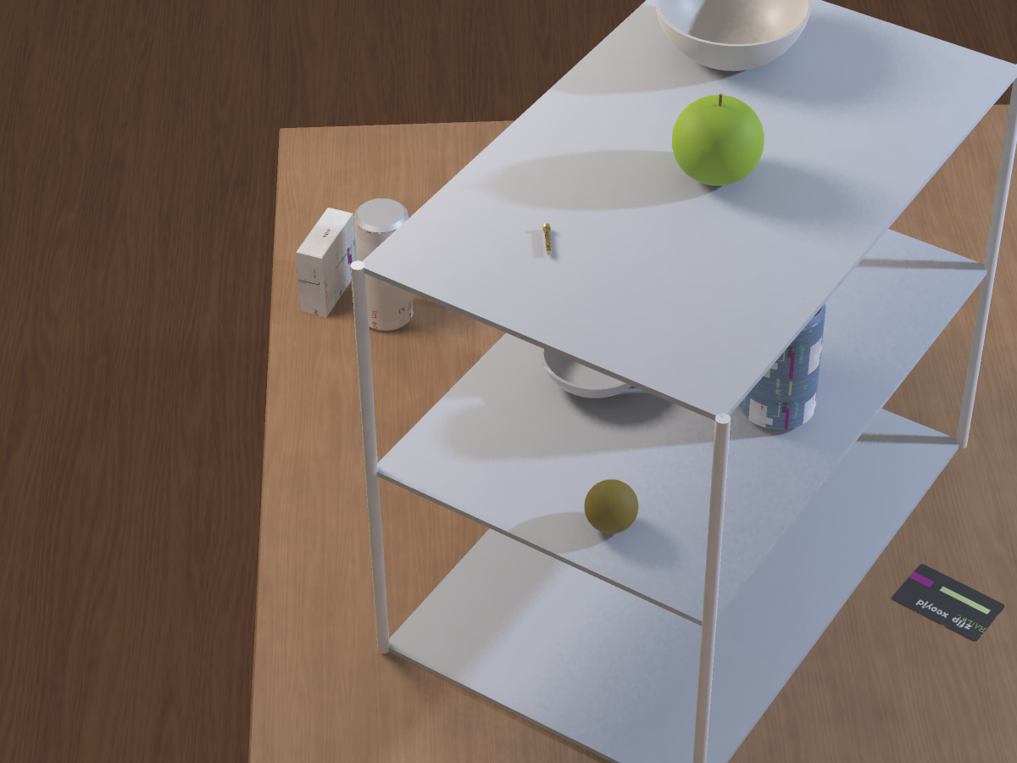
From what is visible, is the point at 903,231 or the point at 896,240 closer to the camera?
the point at 896,240

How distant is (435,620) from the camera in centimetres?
211.2

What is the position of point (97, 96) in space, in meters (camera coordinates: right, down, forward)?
(-0.678, -0.471, 3.952)

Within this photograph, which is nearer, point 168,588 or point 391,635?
point 391,635

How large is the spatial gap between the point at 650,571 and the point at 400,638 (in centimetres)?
32.3

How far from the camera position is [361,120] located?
3.894 metres

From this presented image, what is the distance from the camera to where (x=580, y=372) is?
2026 mm

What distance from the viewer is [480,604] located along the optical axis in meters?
2.126

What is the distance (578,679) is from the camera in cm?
206.0

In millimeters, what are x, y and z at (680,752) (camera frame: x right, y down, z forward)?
(143, 310, 2000)

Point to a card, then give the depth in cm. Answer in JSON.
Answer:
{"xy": [948, 602], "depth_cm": 212.8}

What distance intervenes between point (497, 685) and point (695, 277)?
0.456m

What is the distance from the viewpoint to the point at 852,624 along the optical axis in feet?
6.926

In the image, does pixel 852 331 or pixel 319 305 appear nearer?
pixel 852 331

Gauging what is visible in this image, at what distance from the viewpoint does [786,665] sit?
6.789 ft

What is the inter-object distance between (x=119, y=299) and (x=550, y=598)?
1.593 m

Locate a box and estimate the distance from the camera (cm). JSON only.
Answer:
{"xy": [326, 262], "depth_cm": 238.8}

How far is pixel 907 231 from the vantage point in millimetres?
2520

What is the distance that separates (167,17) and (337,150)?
5.199 feet
